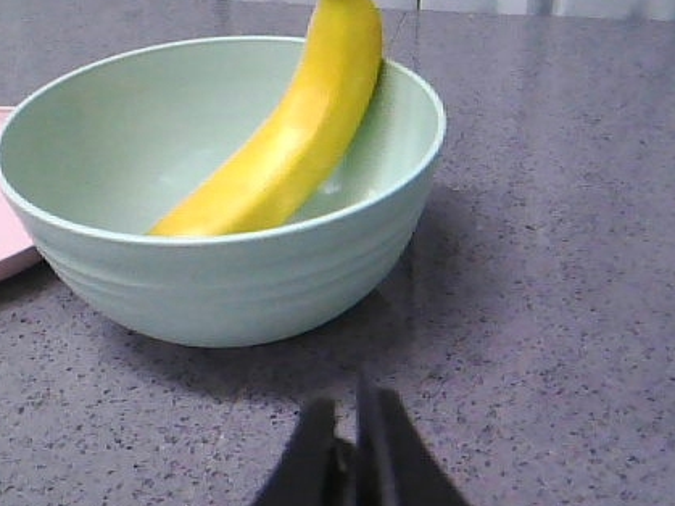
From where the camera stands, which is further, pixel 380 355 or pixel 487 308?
pixel 487 308

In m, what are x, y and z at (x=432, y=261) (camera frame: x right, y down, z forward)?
(0.051, 0.005, 0.425)

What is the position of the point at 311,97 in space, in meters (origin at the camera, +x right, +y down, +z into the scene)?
(-0.013, -0.077, 0.390)

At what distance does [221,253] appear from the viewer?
279mm

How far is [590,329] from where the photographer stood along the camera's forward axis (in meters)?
0.379

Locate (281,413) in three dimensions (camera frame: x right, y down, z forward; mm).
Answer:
(-24, 68, 339)

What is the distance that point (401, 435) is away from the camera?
9.9 cm

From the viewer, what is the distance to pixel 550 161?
511 mm

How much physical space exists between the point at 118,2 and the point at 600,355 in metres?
0.622

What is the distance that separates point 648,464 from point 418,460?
0.254m

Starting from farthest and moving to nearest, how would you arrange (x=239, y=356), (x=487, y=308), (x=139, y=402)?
(x=487, y=308) → (x=239, y=356) → (x=139, y=402)

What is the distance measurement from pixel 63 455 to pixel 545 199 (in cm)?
30.1

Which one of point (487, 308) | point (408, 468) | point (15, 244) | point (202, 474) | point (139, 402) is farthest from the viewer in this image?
point (15, 244)

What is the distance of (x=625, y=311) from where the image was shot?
388 mm

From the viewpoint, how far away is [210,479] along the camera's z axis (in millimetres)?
311

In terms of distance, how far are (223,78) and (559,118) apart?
25.3 centimetres

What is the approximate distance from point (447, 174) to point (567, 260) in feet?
0.358

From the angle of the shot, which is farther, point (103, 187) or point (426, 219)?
point (426, 219)

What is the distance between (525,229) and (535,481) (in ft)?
0.578

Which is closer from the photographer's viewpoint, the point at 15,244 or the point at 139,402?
the point at 139,402

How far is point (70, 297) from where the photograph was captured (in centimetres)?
40.7

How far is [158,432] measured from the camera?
0.332 m

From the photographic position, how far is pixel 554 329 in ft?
1.244
